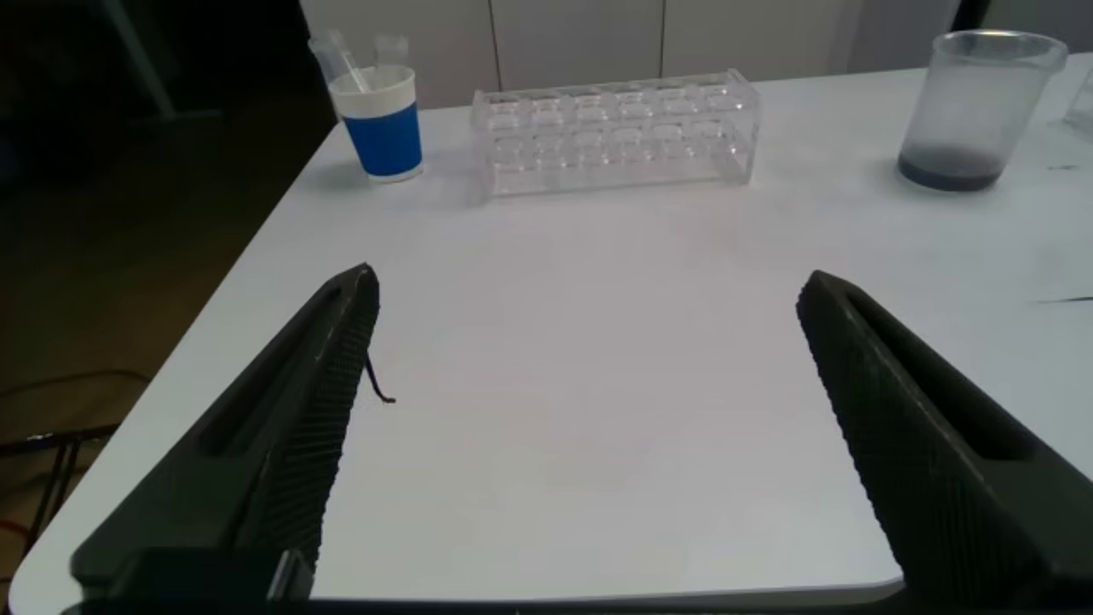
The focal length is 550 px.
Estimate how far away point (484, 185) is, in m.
0.502
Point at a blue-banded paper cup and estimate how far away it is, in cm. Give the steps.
Position in the image: (378, 111)
Endpoints: (370, 67), (381, 181)
Size in the image = sqrt((381 - 370)**2 + (181 - 67)**2) = 115 px
Actual size ~ 11.0 cm
Distance from the camera = focal length * actual size / size in the image = 550 * 11.0 / 115 = 52.6 cm
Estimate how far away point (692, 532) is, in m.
0.253
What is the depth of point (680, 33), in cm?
128.2
